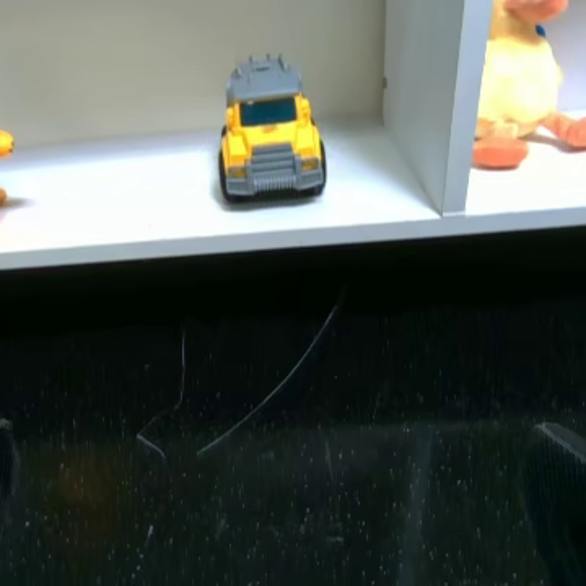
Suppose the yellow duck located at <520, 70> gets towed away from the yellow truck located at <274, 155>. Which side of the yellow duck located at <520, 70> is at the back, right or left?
Left
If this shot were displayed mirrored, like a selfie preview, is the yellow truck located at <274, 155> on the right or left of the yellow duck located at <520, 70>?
Right
